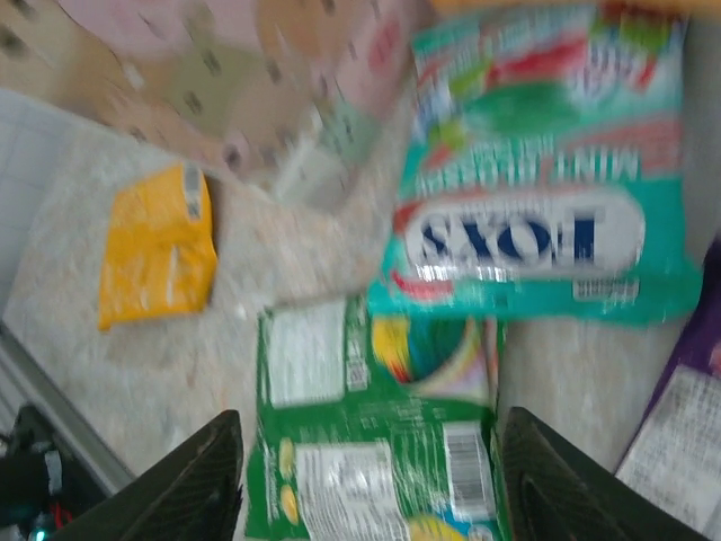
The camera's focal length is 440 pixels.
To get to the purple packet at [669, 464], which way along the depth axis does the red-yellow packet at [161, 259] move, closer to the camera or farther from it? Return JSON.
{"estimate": "closer"}
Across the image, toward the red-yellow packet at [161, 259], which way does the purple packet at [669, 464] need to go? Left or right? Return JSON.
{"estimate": "left"}
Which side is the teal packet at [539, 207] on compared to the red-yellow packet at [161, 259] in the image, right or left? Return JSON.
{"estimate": "right"}
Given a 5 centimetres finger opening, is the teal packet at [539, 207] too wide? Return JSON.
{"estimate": true}
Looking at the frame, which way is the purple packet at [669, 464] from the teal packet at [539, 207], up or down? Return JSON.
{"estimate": "down"}
